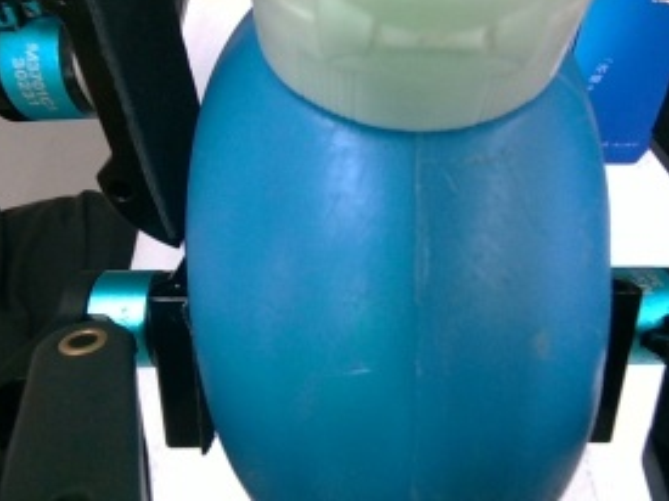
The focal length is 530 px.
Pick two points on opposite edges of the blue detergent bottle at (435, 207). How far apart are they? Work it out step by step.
True span ~ 4.9 cm
Endpoints: (191, 205), (606, 210)
Apparent span = sqrt((606 - 191)**2 + (210 - 205)**2) = 415 px
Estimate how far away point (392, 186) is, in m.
0.05
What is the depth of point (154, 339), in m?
0.08
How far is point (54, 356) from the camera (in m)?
0.06
